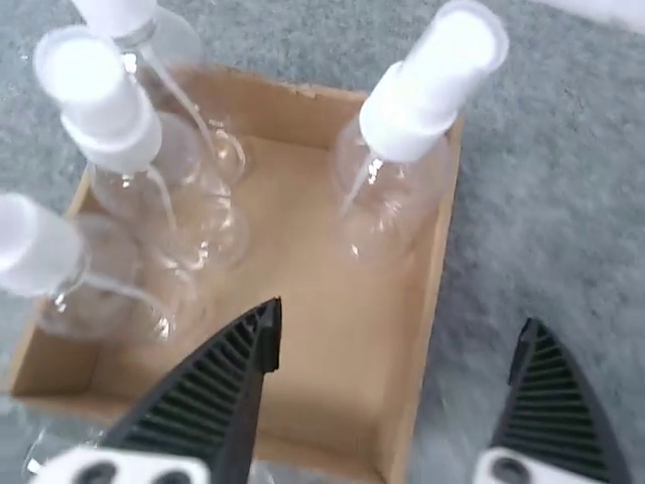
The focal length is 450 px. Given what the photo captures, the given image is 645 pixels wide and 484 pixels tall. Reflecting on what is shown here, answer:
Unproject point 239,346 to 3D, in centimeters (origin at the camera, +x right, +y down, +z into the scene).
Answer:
(-2.2, 2.5, 11.0)

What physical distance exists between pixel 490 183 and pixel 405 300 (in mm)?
86

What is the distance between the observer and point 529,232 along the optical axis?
0.25 meters

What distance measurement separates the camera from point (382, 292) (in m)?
0.24

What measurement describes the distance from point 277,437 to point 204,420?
139 mm

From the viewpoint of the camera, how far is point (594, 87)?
0.28 m

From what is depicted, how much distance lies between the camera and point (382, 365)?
229 mm

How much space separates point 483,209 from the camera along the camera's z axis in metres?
0.25

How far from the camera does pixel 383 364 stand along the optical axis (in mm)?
229

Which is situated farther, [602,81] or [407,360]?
[602,81]

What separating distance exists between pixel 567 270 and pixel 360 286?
10.9 cm

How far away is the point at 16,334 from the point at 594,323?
295mm

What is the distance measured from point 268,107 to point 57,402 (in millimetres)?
171

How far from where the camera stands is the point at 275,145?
0.892ft

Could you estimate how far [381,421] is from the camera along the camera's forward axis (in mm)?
212

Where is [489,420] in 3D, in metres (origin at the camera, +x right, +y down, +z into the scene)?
(0.076, 0.086, 0.220)

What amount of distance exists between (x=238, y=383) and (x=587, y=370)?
0.19m

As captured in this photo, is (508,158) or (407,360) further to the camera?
(508,158)

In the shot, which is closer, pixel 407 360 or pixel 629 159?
pixel 407 360

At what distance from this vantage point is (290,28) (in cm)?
30.1

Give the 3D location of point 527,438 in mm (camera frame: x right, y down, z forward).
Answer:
(36, 36, 85)
